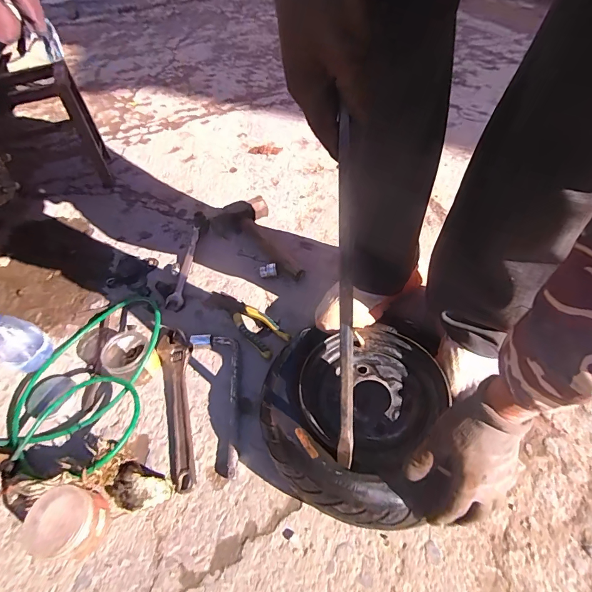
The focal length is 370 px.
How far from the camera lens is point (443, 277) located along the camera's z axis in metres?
0.556

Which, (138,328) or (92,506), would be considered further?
(138,328)

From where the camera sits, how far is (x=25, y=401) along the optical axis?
2.173 ft

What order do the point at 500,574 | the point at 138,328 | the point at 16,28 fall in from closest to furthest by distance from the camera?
the point at 500,574
the point at 138,328
the point at 16,28

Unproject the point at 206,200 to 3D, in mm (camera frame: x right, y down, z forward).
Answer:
(-247, -264, 1034)

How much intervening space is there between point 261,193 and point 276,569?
0.847m

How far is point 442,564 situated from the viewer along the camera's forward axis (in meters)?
0.473

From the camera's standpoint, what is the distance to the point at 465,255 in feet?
1.666

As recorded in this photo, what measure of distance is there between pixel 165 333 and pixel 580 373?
0.635 meters

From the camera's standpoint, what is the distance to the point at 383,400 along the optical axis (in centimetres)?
57.3

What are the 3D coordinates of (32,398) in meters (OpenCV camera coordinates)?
(-0.464, 0.182, 0.658)

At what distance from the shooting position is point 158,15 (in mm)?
2274

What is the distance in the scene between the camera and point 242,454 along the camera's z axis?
0.576 m

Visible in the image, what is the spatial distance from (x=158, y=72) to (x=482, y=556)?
6.571 feet

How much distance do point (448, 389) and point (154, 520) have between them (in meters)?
0.461

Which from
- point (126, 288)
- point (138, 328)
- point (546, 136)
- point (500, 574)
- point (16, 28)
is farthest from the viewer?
point (16, 28)

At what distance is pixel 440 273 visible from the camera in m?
0.563

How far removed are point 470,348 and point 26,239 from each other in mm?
1077

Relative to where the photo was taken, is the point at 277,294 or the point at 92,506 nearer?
the point at 92,506

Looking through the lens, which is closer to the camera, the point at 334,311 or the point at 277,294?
the point at 334,311

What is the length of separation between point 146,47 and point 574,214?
7.299 ft

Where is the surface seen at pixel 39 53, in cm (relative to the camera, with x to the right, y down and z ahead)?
(-101.1, -95.4, 146.9)

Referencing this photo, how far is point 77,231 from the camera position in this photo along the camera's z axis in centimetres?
98.3
